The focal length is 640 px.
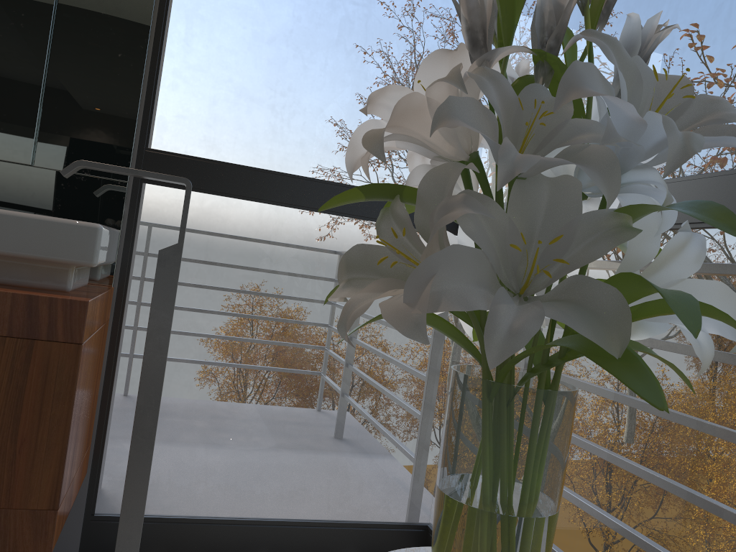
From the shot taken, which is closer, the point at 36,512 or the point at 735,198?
the point at 735,198

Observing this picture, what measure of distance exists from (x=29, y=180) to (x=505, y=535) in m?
1.45

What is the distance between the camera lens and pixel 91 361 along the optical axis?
1.39 m

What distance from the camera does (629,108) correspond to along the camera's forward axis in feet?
1.81

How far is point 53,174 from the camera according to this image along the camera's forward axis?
1608 millimetres

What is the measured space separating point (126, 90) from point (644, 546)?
4.70 m

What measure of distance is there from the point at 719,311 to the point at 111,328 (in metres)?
1.48

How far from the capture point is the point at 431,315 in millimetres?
737

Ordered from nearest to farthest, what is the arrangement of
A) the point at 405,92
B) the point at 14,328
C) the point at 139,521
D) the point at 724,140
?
the point at 724,140 < the point at 405,92 < the point at 14,328 < the point at 139,521

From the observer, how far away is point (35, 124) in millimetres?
1576

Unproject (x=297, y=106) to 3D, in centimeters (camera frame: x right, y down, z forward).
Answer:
(-47, -111, 431)

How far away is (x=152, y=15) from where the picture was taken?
5.45ft

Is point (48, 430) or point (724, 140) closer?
point (724, 140)

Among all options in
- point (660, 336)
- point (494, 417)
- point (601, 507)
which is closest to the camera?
point (494, 417)

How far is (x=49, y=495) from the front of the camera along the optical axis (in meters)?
1.20

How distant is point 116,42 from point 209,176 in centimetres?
41

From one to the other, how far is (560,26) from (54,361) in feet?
3.43

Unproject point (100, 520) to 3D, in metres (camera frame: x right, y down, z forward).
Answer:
(-0.70, 0.66, 1.68)

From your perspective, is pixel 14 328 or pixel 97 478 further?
pixel 97 478

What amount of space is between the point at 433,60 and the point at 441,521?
1.65 feet

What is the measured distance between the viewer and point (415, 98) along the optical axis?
2.07 ft

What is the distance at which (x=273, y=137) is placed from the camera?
4.16 metres

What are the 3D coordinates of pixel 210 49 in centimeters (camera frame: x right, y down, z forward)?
(-101, -141, 408)
